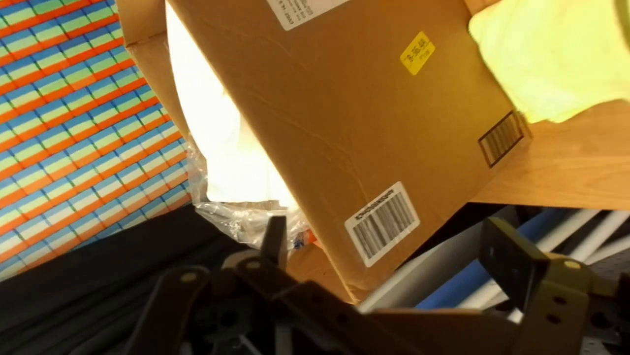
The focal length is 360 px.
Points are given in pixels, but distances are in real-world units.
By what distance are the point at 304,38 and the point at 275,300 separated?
0.934ft

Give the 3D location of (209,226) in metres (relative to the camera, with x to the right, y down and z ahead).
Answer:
(-0.187, 0.082, 0.631)

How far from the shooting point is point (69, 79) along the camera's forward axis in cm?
63.5

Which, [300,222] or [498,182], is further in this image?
[498,182]

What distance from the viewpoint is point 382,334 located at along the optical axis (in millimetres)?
77

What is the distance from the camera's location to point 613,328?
11.2 centimetres

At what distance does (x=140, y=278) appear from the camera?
1.921 ft

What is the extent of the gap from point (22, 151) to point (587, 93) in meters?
0.802

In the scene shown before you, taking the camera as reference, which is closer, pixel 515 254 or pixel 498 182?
pixel 515 254

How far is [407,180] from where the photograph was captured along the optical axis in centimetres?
37.6

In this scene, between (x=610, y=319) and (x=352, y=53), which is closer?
(x=610, y=319)

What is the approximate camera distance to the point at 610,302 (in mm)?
110

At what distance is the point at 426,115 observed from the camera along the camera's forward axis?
1.283ft

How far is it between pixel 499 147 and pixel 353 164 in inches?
8.35

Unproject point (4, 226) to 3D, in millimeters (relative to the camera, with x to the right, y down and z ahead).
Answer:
(-522, 78, 604)

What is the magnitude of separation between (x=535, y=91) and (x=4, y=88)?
2.562 feet

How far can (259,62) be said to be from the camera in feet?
1.001
